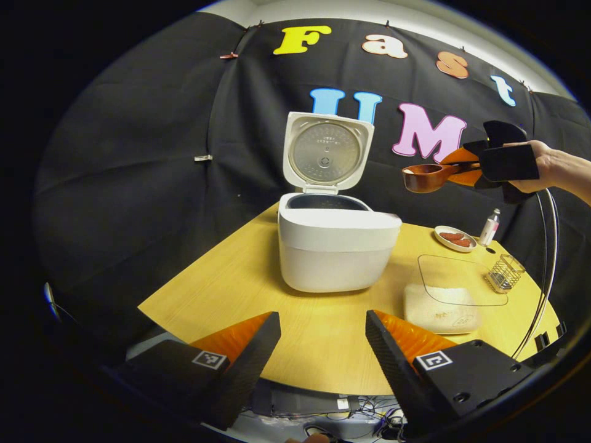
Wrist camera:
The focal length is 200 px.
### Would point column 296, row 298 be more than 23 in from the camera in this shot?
no

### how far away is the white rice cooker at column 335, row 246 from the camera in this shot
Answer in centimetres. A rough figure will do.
31

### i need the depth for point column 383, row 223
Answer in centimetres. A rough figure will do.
31

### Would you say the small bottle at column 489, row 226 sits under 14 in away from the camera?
no

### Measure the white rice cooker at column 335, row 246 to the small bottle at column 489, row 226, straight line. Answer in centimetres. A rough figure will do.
80

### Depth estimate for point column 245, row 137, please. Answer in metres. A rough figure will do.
0.88

